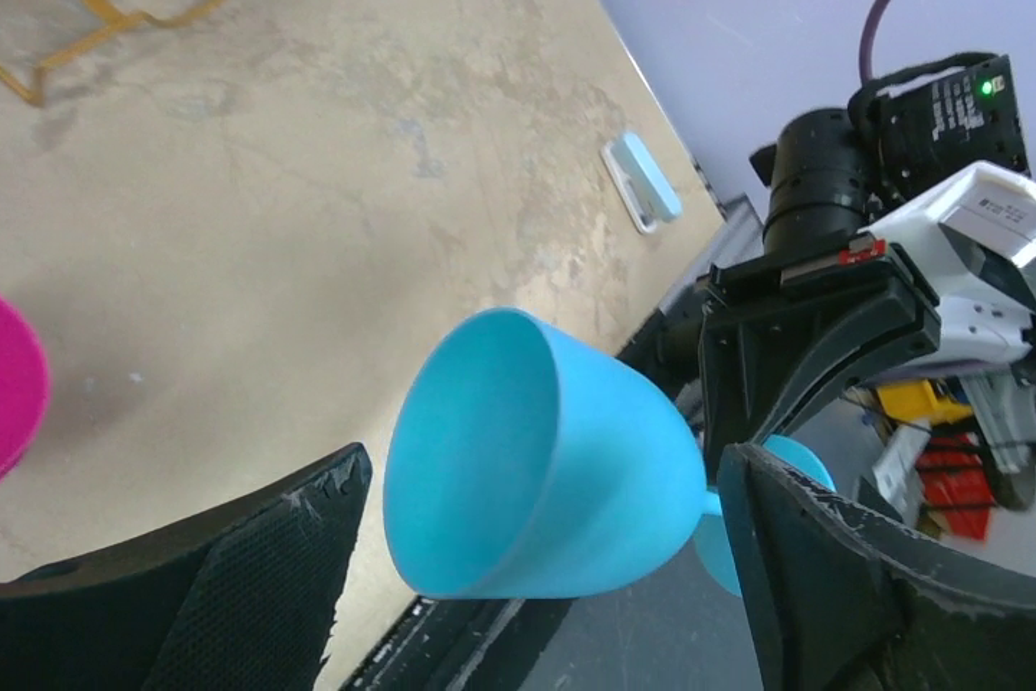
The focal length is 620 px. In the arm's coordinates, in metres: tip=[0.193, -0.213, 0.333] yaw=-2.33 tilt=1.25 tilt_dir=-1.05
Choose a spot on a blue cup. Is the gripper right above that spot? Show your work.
Blue cup: at (547, 497)
Spot straight below the gripper: (552, 456)
Gap right in the picture: about 0.001 m
Gap up in the picture: about -0.009 m
Picture right, in the arm's axes = (cos(yaw), sin(yaw)) = (cos(-2.33), sin(-2.33)) = (-0.688, -0.725)
Picture up, in the arm's axes = (-sin(yaw), cos(yaw)) = (0.725, -0.688)
Move = gap right * picture right + gap up * picture up = 0.001 * (-0.688, -0.725) + (-0.009) * (0.725, -0.688) = (-0.007, 0.005) m
Goal = tip + move = (0.193, -0.213) + (-0.007, 0.005) = (0.186, -0.208) m
Length of the move = sqrt((-0.007)^2 + 0.005^2) = 0.009 m
Lined up (within 0.02 m)? 0.009 < 0.02, so yes
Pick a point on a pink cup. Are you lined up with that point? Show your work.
Pink cup: at (9, 373)
Spot straight below the gripper: (552, 456)
Gap right in the picture: about -0.113 m
Gap up in the picture: about 0.043 m
Picture right, in the arm's axes = (cos(yaw), sin(yaw)) = (cos(-2.33), sin(-2.33)) = (-0.688, -0.725)
Picture up, in the arm's axes = (-sin(yaw), cos(yaw)) = (0.725, -0.688)
Move = gap right * picture right + gap up * picture up = -0.113 * (-0.688, -0.725) + 0.043 * (0.725, -0.688) = (0.109, 0.052) m
Goal = tip + move = (0.193, -0.213) + (0.109, 0.052) = (0.302, -0.161) m
Length of the move = sqrt(0.109^2 + 0.052^2) = 0.121 m
Lined up (within 0.02 m)? 0.121 >= 0.02, so no
